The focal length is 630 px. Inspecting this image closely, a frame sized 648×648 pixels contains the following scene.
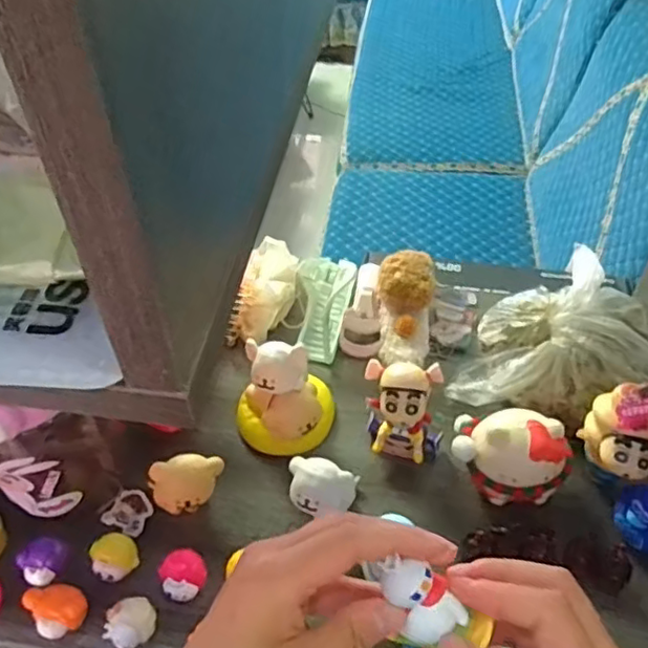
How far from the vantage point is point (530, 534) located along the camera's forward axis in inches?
16.46

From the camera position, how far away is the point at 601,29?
149.1cm

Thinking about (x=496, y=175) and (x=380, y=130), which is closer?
(x=496, y=175)

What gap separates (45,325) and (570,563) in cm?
36.5

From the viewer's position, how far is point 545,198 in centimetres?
155.1

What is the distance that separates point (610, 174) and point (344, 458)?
0.988m

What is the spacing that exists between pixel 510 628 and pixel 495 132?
1.870m

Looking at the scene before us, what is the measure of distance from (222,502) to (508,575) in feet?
0.770

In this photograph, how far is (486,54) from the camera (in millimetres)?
2347

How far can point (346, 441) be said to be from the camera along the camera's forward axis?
1.611 feet

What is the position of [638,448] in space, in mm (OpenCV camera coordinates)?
(198, 78, 404)

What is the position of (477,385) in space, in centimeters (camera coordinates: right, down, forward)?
(12.1, 4.8, 50.1)

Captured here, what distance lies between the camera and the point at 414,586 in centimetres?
27.2

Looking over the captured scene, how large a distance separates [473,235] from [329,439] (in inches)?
47.84

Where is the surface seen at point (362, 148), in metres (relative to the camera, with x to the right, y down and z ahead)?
(0.119, -0.544, 1.931)

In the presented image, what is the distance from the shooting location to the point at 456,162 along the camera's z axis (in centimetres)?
185.8

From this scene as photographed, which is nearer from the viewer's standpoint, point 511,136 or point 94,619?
point 94,619

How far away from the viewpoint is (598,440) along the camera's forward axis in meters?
0.425

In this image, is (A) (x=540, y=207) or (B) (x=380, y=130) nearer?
(A) (x=540, y=207)

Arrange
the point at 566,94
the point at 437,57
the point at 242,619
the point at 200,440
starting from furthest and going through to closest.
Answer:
1. the point at 437,57
2. the point at 566,94
3. the point at 200,440
4. the point at 242,619

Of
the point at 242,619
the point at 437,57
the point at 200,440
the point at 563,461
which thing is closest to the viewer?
the point at 242,619

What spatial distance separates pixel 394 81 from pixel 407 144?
432mm

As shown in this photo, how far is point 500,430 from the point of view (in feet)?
1.396
